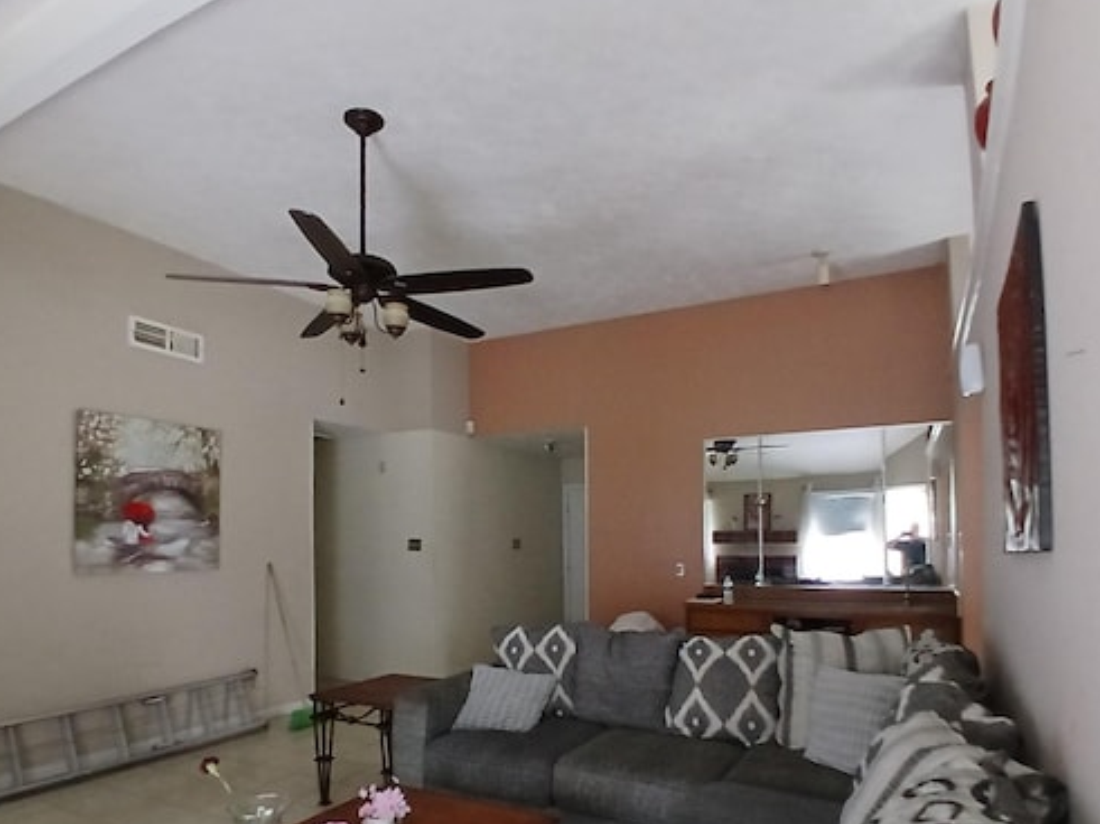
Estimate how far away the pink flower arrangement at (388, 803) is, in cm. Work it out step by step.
Endpoints: (359, 808), (411, 808)
Physical size ≈ 15.1 cm
Size in the image = 411 - 359 = 52 px
Focal length ≈ 690 px
Distance from the camera = focal length * physical size / size in the image = 690 * 15.1 / 52 = 200.4 cm
